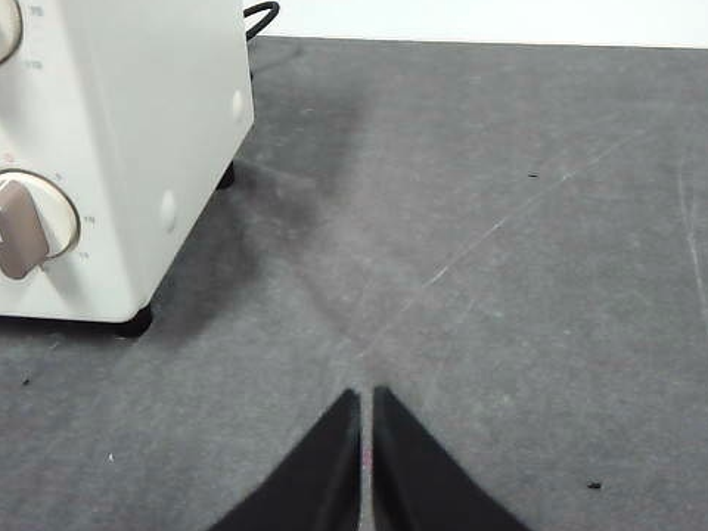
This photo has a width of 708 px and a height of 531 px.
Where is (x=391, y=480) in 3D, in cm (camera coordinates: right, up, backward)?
(0.5, -3.0, -9.2)

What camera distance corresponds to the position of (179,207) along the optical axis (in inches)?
12.08

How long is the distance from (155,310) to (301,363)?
0.266ft

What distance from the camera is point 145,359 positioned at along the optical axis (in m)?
0.296

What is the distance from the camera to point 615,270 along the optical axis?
1.141ft

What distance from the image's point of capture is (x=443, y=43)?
660 mm

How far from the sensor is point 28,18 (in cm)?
20.4

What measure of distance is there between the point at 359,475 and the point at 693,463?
19.1 cm

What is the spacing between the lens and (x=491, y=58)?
62.4 cm

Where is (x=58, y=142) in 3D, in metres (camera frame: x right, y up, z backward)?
(-0.101, 0.042, -0.228)

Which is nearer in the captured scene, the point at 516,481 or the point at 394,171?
the point at 516,481

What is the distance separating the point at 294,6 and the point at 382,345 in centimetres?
46.4

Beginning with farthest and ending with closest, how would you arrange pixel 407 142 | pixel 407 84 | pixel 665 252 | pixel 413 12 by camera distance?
pixel 413 12 > pixel 407 84 > pixel 407 142 > pixel 665 252

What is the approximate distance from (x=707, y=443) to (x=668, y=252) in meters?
0.133

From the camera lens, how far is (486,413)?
0.269 metres

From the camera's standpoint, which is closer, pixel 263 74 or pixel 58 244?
pixel 58 244

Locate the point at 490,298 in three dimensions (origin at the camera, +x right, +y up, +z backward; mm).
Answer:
(68, -16, -329)

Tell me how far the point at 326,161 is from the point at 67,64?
0.250 metres

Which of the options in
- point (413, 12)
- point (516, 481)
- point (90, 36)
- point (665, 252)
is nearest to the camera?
point (90, 36)

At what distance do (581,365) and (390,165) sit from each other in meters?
0.205

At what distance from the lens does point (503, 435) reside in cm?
26.0

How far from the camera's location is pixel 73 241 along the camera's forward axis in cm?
25.2

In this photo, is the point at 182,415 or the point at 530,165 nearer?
the point at 182,415
